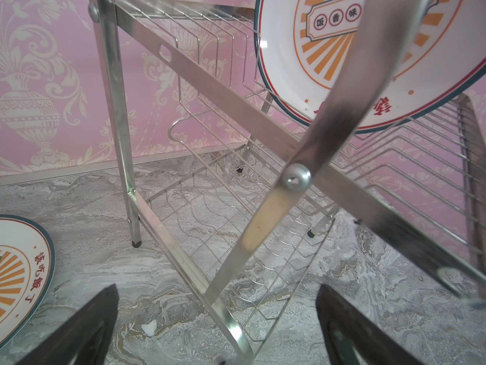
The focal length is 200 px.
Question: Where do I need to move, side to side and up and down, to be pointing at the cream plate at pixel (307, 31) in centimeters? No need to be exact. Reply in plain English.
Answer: The offset is 10cm to the right and 12cm up.

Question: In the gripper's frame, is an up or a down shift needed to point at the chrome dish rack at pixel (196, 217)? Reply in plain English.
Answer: To aim directly at the chrome dish rack at pixel (196, 217), the end effector must shift, in its own frame, down.

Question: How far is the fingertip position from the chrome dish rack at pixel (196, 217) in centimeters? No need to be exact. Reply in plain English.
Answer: The gap is 35cm.

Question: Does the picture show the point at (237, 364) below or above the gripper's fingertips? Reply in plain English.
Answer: The point at (237, 364) appears below the gripper's fingertips in the picture.

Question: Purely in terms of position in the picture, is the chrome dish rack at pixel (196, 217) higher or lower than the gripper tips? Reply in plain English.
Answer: In the picture, the chrome dish rack at pixel (196, 217) appears higher than the gripper tips.

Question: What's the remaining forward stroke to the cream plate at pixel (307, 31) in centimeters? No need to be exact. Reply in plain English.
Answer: 20cm.

